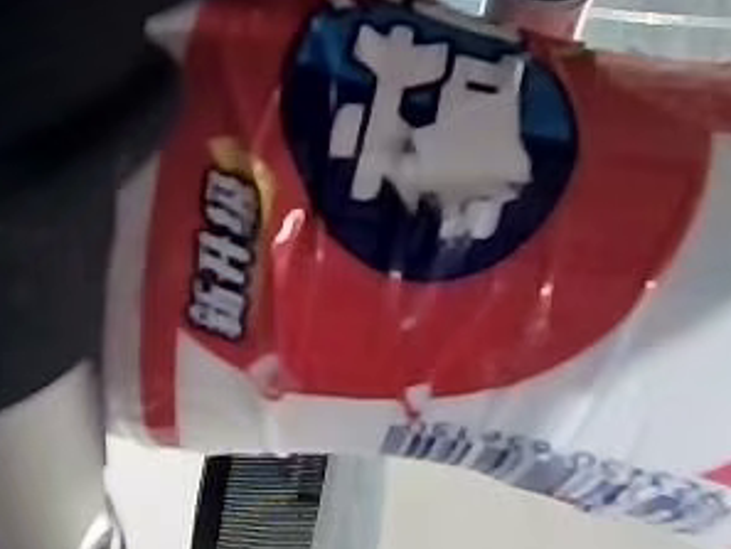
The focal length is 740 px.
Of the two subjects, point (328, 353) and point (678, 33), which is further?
point (678, 33)

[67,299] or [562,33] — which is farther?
[562,33]

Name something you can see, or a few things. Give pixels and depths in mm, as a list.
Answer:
- bottle [648, 301]: 88 mm

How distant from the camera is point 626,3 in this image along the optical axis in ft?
0.609

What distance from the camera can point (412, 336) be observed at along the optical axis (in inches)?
3.26

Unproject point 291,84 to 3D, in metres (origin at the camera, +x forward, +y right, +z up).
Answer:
(0.077, -0.008, 0.020)

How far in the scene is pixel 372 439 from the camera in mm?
89

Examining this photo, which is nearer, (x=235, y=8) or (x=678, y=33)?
(x=235, y=8)

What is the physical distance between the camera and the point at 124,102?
0.183ft

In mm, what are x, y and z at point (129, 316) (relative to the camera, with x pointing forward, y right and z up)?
(77, -25, -5)

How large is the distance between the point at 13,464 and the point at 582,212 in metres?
0.064

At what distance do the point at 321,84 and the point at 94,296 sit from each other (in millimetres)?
32

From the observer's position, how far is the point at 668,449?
91 millimetres

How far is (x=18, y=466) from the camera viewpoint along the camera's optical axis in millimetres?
66

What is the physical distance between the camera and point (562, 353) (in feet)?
0.284

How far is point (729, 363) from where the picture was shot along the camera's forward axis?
0.292 feet

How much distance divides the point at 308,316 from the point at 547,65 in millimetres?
40

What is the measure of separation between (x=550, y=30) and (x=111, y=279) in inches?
3.42
